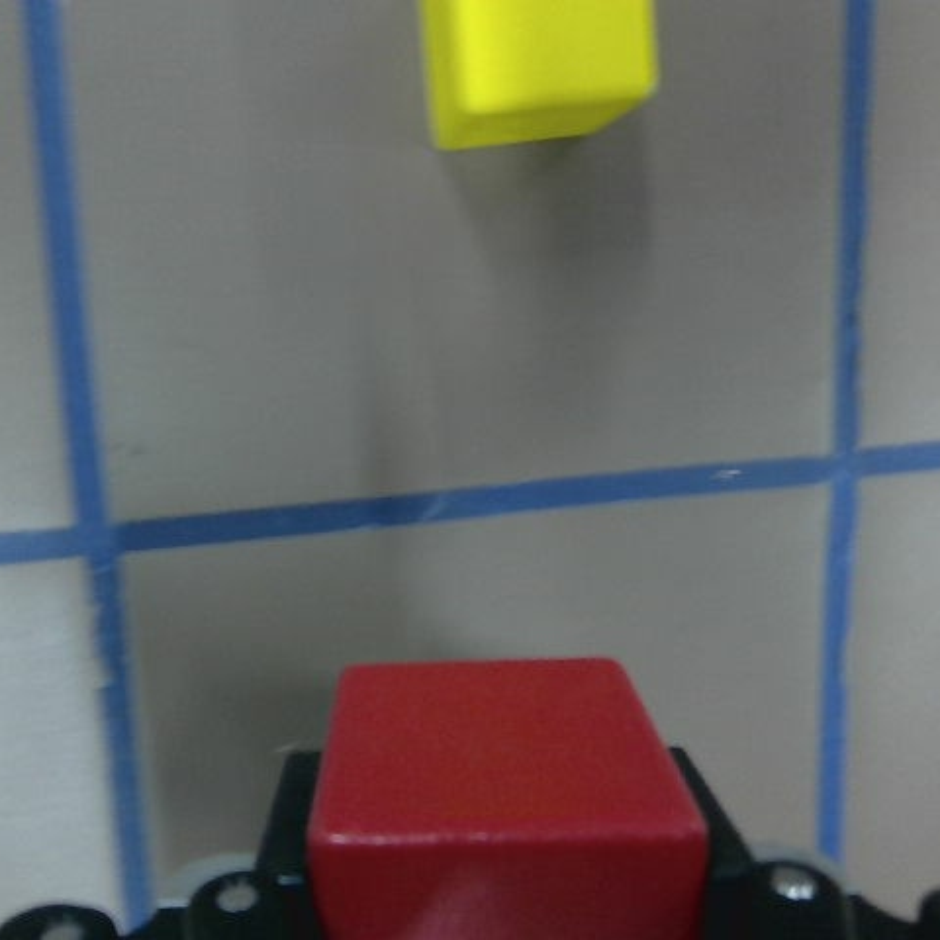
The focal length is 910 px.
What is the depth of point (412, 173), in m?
0.270
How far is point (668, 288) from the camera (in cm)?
28.6
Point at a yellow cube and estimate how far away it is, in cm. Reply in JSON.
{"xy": [521, 69], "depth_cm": 22.1}
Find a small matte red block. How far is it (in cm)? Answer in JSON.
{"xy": [506, 801], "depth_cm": 12.1}
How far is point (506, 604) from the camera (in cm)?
29.5
